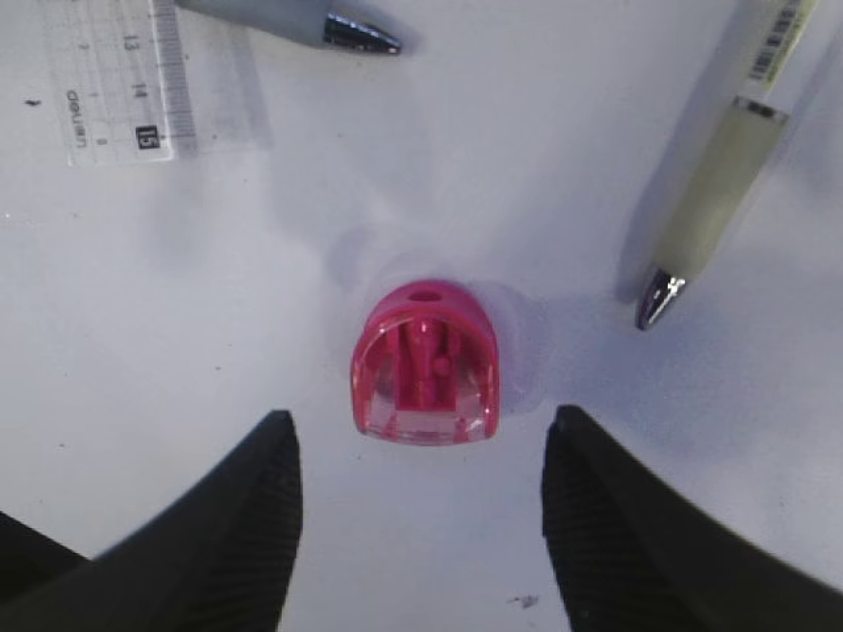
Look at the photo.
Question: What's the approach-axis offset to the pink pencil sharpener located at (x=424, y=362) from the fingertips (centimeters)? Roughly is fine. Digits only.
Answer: 3

